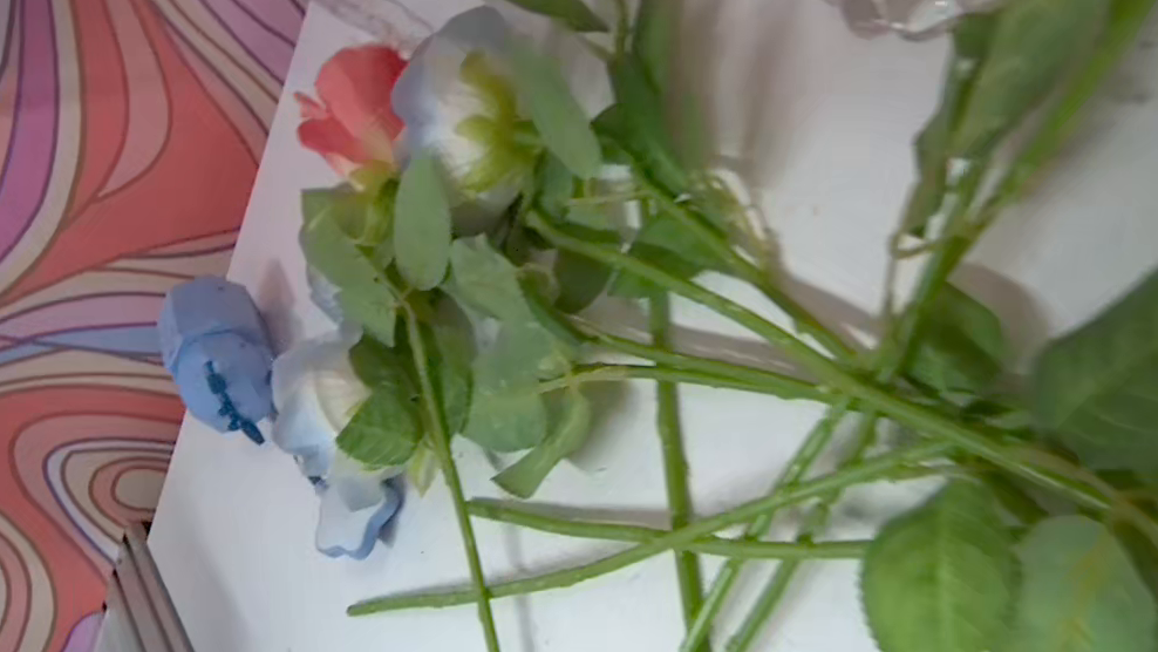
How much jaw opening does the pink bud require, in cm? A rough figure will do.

Around 4 centimetres

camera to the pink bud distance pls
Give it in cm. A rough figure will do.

Around 34 centimetres

